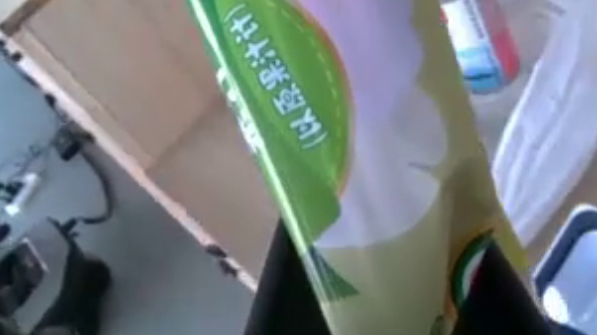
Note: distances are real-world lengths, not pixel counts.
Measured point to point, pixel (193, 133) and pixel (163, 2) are 7.4 in apart.
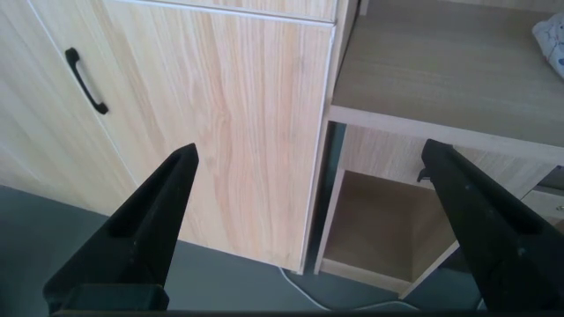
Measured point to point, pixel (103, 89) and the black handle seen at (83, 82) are 1.2 in apart.
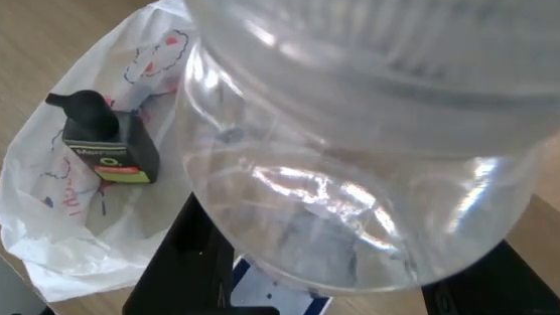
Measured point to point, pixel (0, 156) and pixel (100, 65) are 6.7 in apart.
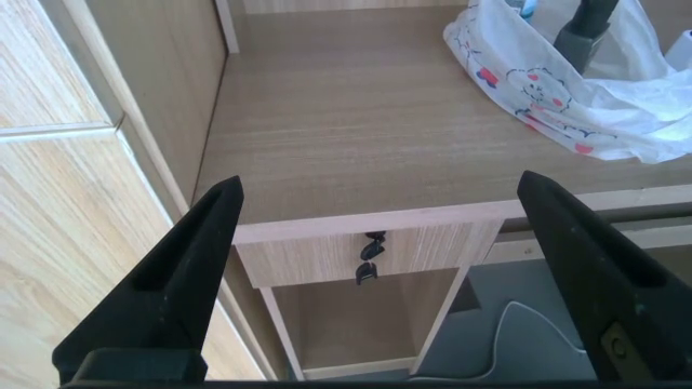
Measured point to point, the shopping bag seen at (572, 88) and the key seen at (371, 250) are 10.1 in apart.
